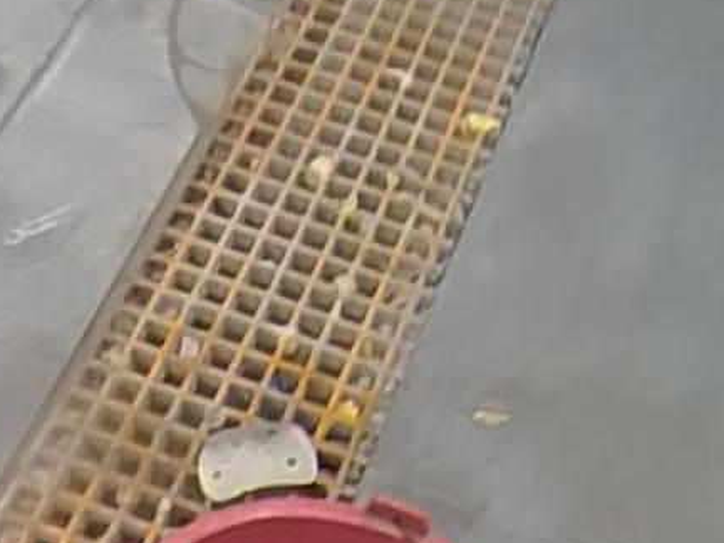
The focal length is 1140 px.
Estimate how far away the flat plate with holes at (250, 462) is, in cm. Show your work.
Opposite edges: (196, 475), (316, 451)
True size ~ 13.1 cm
Size in the image = sqrt((316 - 196)**2 + (475 - 451)**2) = 122 px
Distance from the camera = focal length * true size / size in the image = 1140 * 13.1 / 122 = 122.4 cm
